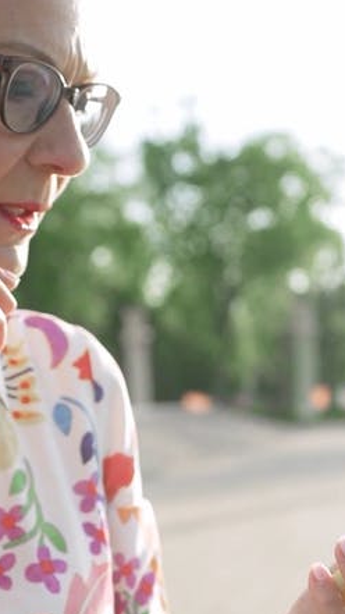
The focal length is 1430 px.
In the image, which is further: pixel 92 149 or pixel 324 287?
pixel 324 287

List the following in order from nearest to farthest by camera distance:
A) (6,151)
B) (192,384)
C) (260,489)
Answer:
(6,151), (260,489), (192,384)

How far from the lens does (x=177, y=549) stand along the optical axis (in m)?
11.6

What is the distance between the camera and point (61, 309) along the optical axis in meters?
38.7

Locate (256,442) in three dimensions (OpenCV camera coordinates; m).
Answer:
(1.98, 3.17, 33.46)

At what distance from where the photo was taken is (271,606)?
852 centimetres

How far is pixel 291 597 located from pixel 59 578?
304 inches

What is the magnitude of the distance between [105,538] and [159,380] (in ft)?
160

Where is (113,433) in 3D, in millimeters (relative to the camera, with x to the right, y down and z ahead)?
(-69, 147, 1654)

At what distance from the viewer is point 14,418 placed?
5.15 feet

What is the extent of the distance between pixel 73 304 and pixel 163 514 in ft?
79.5

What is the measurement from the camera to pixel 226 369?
160 ft

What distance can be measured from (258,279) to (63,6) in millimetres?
48804

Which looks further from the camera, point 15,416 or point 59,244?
point 59,244

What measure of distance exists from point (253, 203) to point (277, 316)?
6.64 meters

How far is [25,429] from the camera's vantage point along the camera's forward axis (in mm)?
1566

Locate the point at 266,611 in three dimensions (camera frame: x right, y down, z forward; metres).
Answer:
(0.55, 1.79, 8.30)

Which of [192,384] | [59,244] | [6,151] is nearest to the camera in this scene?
[6,151]

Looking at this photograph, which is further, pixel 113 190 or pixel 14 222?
pixel 113 190

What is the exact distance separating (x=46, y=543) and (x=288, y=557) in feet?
31.1

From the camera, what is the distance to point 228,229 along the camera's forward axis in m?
50.3

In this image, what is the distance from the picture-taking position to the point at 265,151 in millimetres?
51242

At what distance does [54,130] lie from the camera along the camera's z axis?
1.42m
